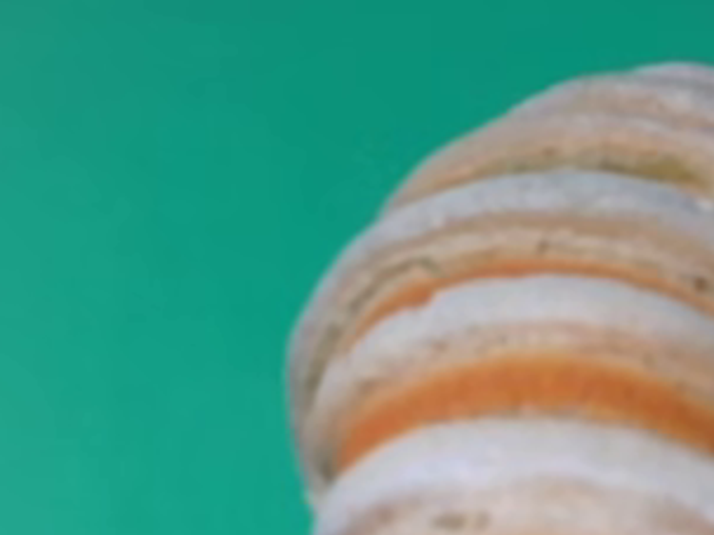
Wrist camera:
> 30 inches: is pixel x=27, y=116 farther than that from the camera? Return a boolean.
false
> Depth to pixel x=526, y=22, please. Round it.
approx. 15 inches
> Please identify which of pixel x=43, y=479 and pixel x=503, y=29 is nearest the camera.
pixel x=43, y=479
> Please determine how far apart pixel x=222, y=427 and pixel x=27, y=116 are. Round it.
approx. 5 inches
> At what distance from the camera does pixel x=335, y=3 appear? Round it.
approx. 16 inches
> What is the distance between the camera and pixel x=222, y=427? Round it.
approx. 12 inches
> What's the z-distance of pixel x=78, y=408 from the camera? Round it.
approx. 13 inches
